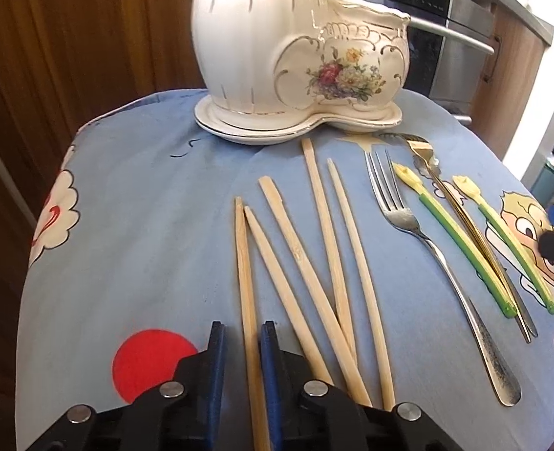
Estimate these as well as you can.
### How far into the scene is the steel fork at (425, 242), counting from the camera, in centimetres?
approximately 17.1 centimetres

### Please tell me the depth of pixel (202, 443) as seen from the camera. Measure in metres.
approximately 0.055 metres

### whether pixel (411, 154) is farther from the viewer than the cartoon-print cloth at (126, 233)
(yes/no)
yes

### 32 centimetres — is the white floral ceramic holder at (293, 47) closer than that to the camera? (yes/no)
yes

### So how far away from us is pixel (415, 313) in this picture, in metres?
approximately 0.137 metres

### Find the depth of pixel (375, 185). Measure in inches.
approximately 8.0 inches

